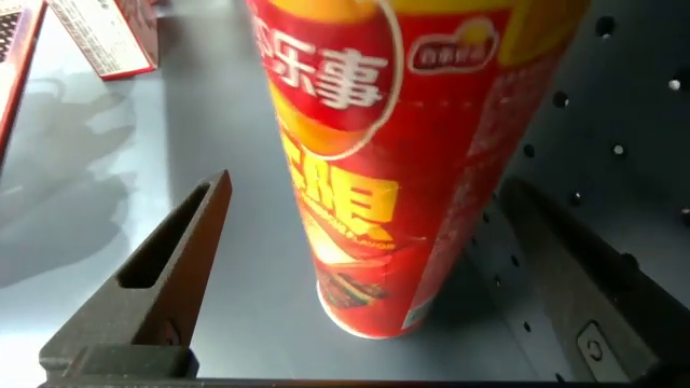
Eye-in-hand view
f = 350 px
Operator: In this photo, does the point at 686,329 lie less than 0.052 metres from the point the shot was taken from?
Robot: no
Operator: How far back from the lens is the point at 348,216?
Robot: 0.091 metres
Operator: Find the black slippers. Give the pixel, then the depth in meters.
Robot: no black slippers visible
